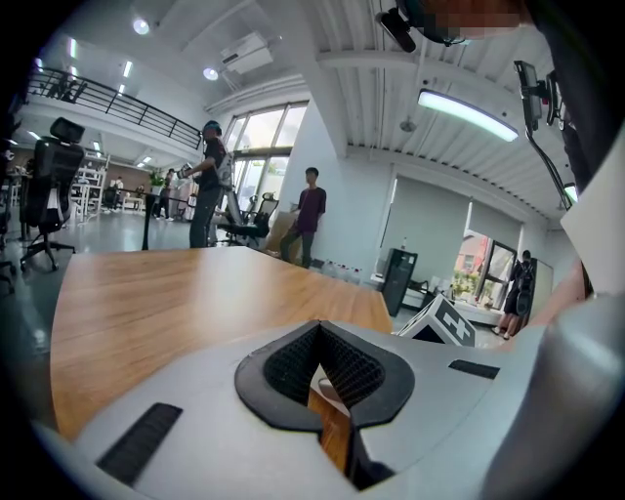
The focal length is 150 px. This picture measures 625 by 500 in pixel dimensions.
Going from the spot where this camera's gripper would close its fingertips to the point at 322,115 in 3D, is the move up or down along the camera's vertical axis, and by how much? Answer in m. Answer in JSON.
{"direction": "up", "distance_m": 1.959}

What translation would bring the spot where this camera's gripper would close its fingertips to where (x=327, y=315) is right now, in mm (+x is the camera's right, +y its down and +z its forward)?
(27, 157, 331)

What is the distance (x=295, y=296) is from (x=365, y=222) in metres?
2.486

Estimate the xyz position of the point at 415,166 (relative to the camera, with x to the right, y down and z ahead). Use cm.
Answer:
(187.3, -156.9, 227.1)

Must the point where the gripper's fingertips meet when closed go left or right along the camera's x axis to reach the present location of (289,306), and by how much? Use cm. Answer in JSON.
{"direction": "left", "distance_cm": 9.2}

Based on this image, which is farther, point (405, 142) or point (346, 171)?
point (346, 171)

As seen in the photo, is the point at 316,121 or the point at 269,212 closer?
the point at 269,212

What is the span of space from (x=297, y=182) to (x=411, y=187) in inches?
92.43

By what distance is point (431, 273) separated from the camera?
245.9cm

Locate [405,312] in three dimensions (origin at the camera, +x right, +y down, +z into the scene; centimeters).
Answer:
(160.4, 114.8, 230.0)

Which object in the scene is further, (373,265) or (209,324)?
(373,265)

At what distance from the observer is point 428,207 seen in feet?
7.952

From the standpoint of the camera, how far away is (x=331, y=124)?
6.011 feet

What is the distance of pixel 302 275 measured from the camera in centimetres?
76.7

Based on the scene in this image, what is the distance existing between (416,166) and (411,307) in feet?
8.800

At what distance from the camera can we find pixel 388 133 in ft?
6.319

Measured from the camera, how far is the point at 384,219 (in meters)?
2.598

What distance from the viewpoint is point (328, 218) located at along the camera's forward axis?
2.857m

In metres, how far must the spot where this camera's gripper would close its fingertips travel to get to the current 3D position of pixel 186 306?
0.373

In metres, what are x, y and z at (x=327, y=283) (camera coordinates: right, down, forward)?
(0.059, 0.180, 0.757)

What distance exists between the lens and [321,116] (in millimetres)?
1706

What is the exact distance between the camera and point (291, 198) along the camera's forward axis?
3.047 meters

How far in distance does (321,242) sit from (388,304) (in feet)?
5.343

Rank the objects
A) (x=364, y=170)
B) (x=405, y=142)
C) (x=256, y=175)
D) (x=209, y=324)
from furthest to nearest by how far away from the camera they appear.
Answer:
(x=256, y=175)
(x=364, y=170)
(x=405, y=142)
(x=209, y=324)

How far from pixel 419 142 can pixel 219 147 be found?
2879 mm

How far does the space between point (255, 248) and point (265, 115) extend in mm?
4492

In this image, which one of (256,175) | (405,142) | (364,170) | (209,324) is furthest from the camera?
(256,175)
